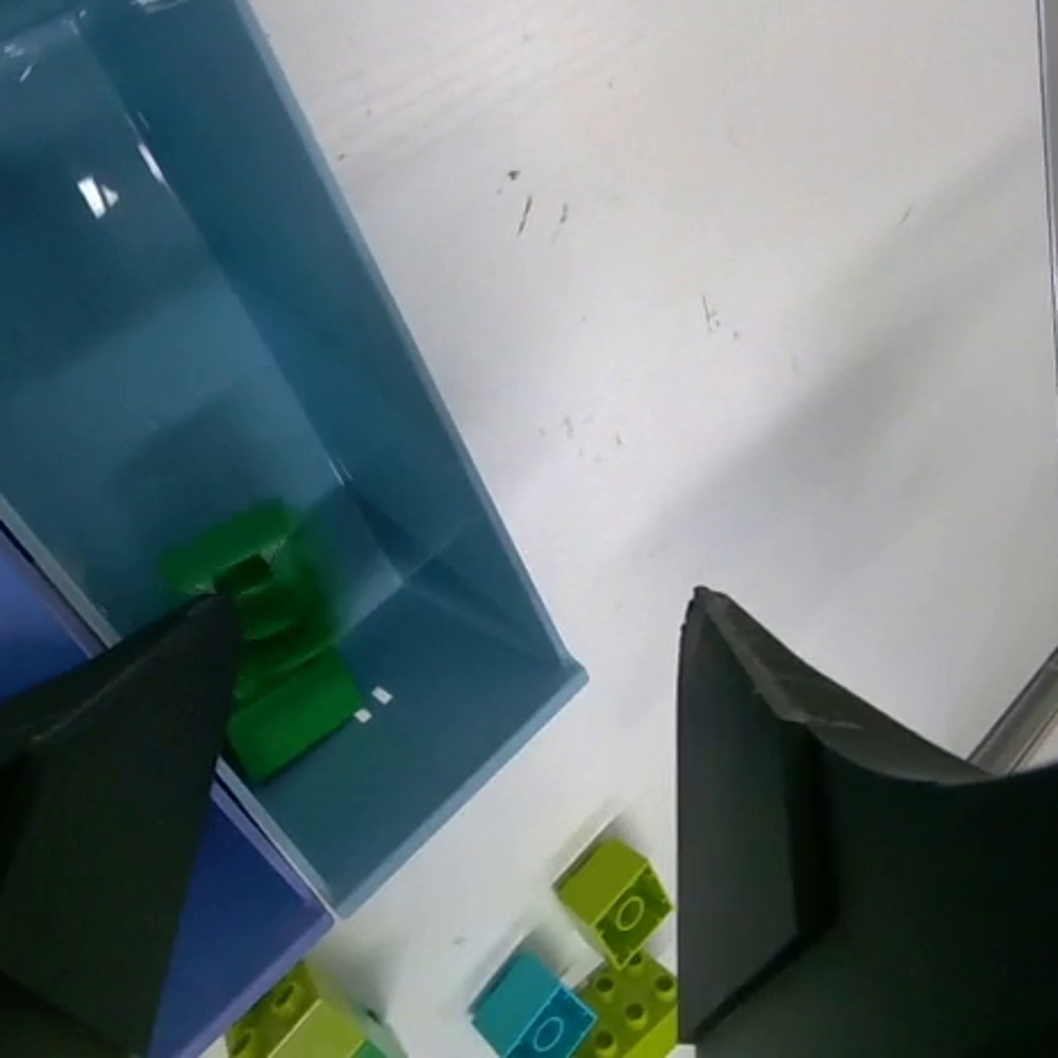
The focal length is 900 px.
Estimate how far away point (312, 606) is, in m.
0.213
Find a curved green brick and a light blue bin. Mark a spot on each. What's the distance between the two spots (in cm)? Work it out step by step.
Curved green brick: at (615, 897), depth ≈ 31.3 cm
Light blue bin: at (48, 192), depth ≈ 18.5 cm
Difference across the image ≈ 24.6 cm
Depth difference = 31.3 − 18.5 = 12.8 cm
Total distance = √(difference across the image² + depth difference²) = √(24.6² + 12.8²) = 27.7 cm
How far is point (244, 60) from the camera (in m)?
0.141
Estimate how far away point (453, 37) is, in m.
0.232
